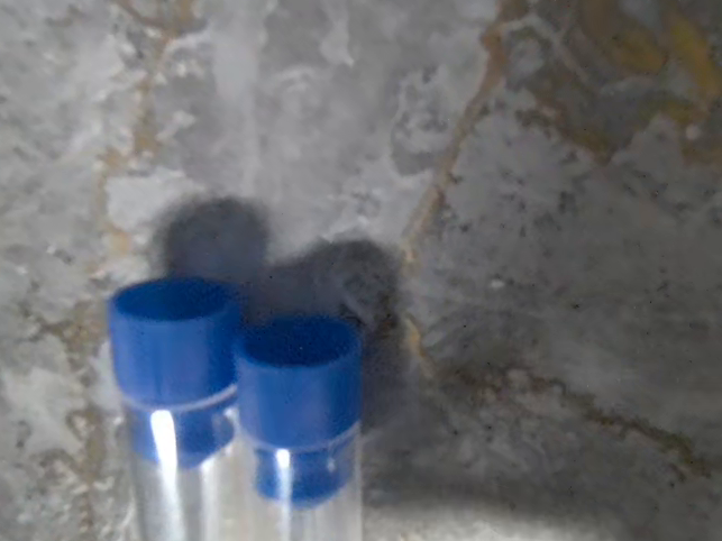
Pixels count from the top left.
- Could a parallel gripper set to 2.8 centimetres close around the blue cap seen at [176, 315]?
- yes
- Depth estimate for the blue cap seen at [176, 315], please. Tell me briefly.
- Close to 8.8 centimetres.
